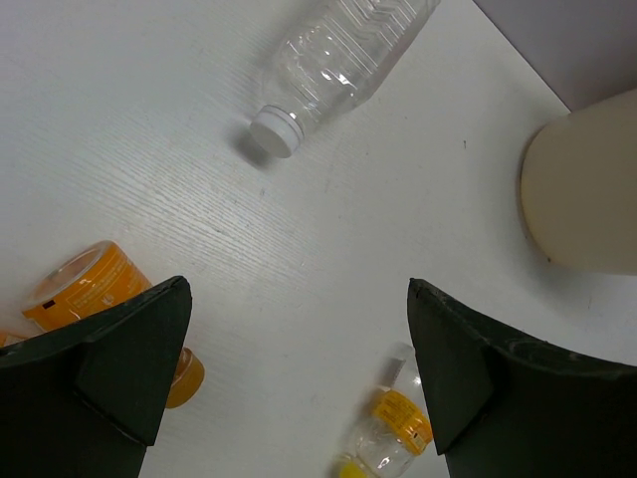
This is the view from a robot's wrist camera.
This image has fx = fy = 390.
Q: Ignore everything else; how wide is the white cap in cm? No need to be exact.
A: 4 cm
